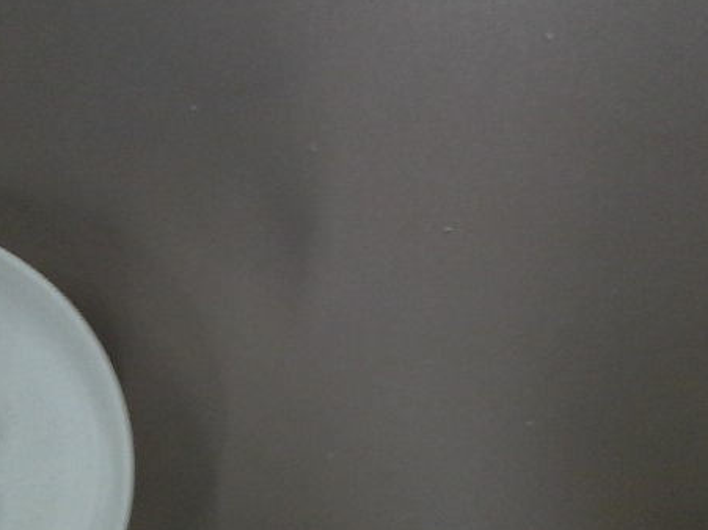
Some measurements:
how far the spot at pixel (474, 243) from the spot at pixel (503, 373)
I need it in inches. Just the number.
2.3
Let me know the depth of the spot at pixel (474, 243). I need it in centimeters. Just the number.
32.1
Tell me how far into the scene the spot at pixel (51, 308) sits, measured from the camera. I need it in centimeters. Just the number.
27.5
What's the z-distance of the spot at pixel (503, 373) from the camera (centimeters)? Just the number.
32.1
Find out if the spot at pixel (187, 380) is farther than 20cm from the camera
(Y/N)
Y
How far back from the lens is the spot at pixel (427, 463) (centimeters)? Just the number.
31.6
